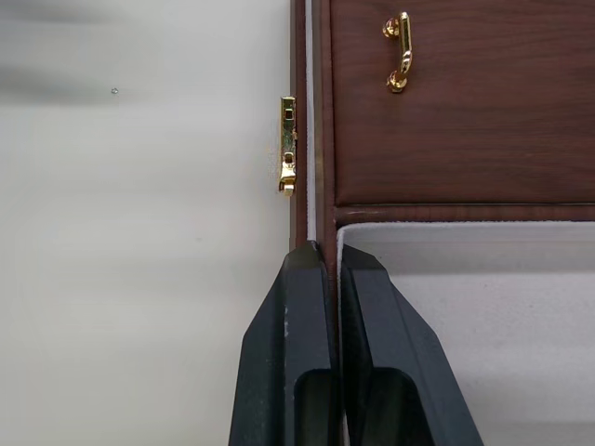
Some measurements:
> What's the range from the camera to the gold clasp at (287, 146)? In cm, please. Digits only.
13
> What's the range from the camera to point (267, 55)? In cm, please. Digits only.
20
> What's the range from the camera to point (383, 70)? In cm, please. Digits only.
9
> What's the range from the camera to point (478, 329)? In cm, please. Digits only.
11
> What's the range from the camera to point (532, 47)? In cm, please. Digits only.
10
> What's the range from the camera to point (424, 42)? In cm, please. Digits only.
10
